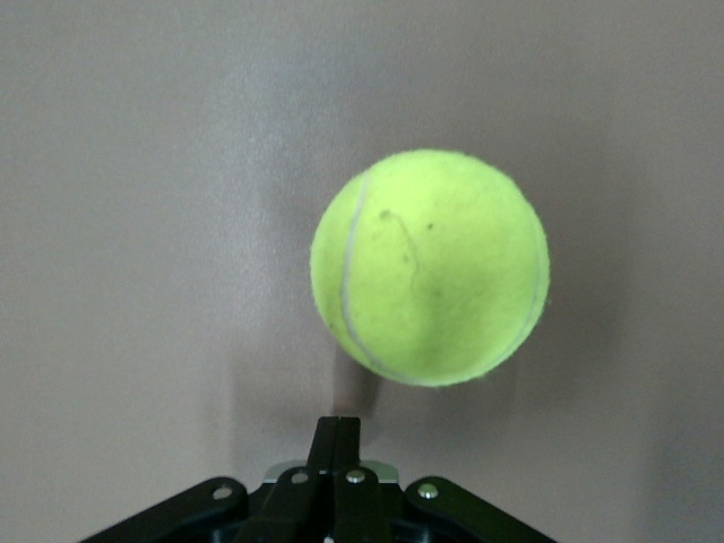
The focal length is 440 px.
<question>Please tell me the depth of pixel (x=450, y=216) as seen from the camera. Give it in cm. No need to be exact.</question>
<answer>10</answer>
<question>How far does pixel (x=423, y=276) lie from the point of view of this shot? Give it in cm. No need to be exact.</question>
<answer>10</answer>
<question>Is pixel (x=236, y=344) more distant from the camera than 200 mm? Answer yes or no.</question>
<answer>no</answer>
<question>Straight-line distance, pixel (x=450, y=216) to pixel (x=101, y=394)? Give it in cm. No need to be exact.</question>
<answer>14</answer>
